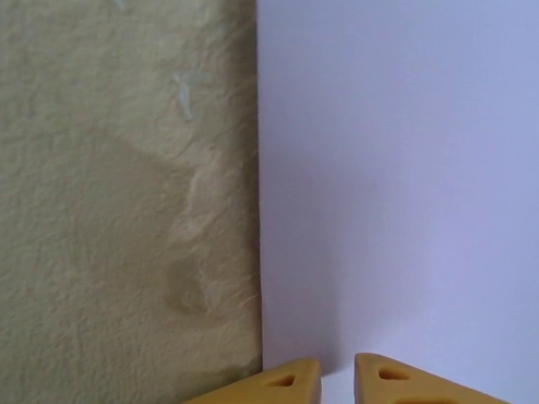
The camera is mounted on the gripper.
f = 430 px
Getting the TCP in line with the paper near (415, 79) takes 1.6 centimeters right and 6.0 centimeters up.
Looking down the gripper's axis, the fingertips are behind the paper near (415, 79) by 1.9 centimeters.
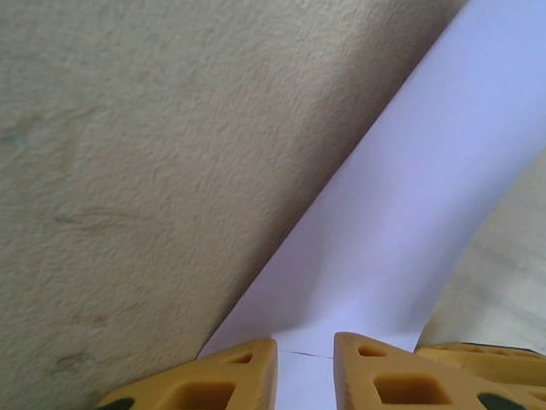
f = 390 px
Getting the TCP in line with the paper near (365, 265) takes 1.8 centimeters right and 1.0 centimeters up.
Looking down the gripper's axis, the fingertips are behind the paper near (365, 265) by 2.1 centimeters.
